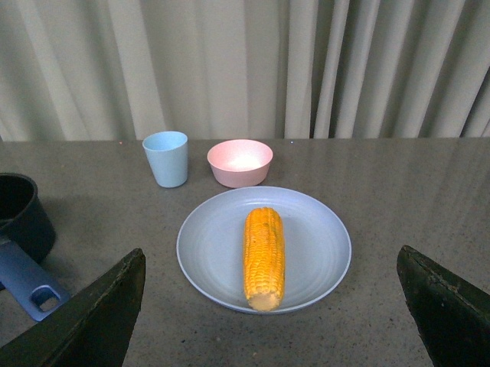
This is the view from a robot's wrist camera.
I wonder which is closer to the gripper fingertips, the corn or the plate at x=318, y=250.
the corn

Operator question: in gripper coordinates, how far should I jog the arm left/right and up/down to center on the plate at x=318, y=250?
0.090 m to the right / 0.210 m down

